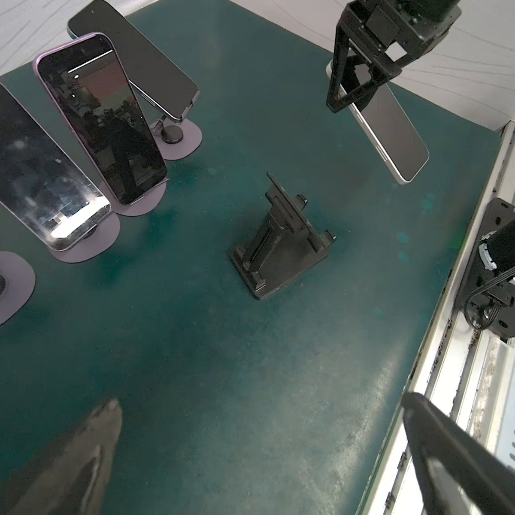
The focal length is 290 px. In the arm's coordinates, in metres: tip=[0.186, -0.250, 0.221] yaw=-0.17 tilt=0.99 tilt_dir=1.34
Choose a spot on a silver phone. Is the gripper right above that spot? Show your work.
Silver phone: at (392, 134)
Spot straight below the gripper: (236, 423)
Error right in the picture ≈ 0.164 m
Error up in the picture ≈ 0.261 m
Picture right, in the arm's axes = (cos(yaw), sin(yaw)) = (cos(-0.17), sin(-0.17)) = (0.986, -0.169)
Picture up, in the arm's axes = (-sin(yaw), cos(yaw)) = (0.169, 0.986)
Move = error right * picture right + error up * picture up = 0.164 * (0.986, -0.169) + 0.261 * (0.169, 0.986) = (0.206, 0.230) m
New position = tip + move = (0.186, -0.250) + (0.206, 0.230) = (0.392, -0.020) m
Distance to move = sqrt(0.206^2 + 0.230^2) = 0.309 m
Lined up (within 0.02 m)? 0.309 >= 0.02, so no
